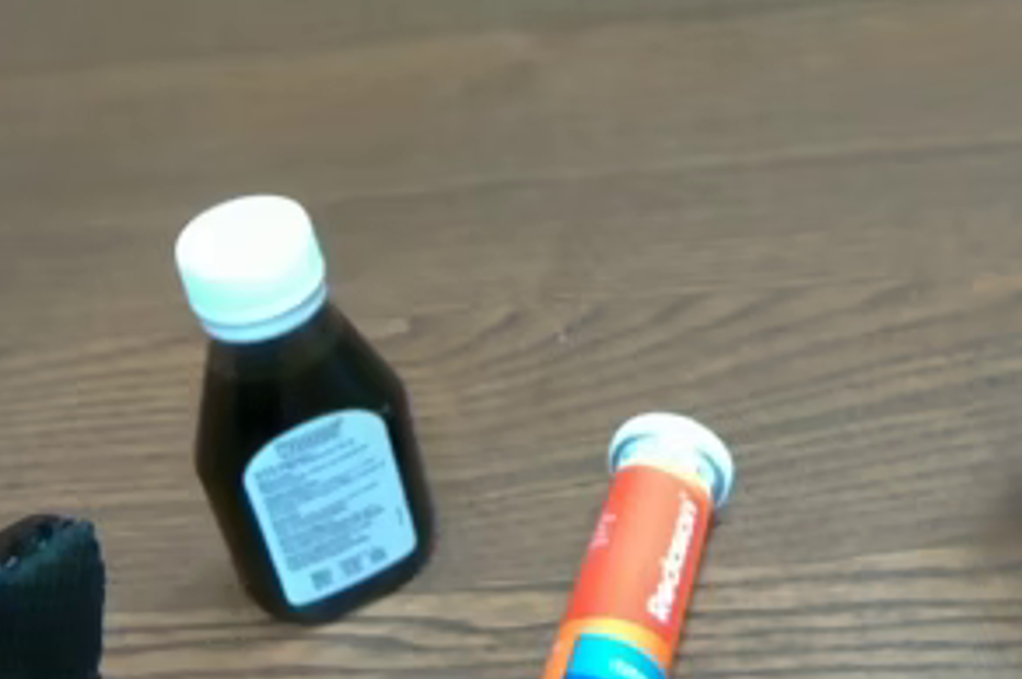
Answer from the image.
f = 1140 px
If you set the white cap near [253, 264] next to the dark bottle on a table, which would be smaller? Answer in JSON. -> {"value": "white cap"}
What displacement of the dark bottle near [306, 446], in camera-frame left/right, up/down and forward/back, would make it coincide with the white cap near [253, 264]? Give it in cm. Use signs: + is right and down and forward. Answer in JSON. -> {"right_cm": -0.7, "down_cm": -4.4, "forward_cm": -1.4}
